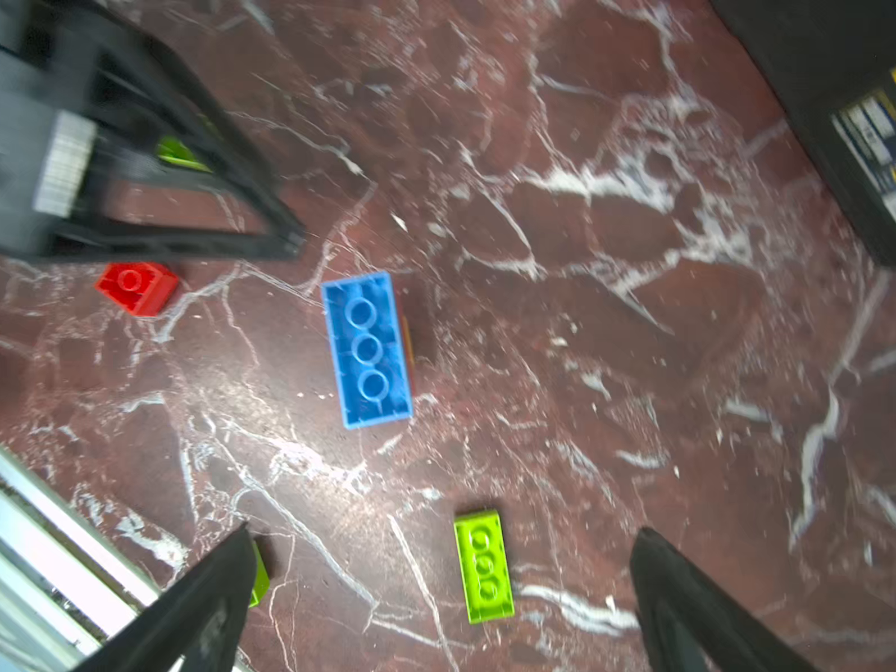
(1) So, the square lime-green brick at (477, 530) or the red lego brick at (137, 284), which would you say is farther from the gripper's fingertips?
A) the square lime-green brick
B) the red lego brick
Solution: B)
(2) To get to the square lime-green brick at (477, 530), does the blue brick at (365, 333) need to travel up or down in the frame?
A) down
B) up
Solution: A)
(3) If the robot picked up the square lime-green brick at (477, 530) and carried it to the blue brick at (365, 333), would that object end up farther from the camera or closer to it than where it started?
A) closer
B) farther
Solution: A)
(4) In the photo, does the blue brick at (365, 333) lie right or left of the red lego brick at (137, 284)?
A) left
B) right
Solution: B)
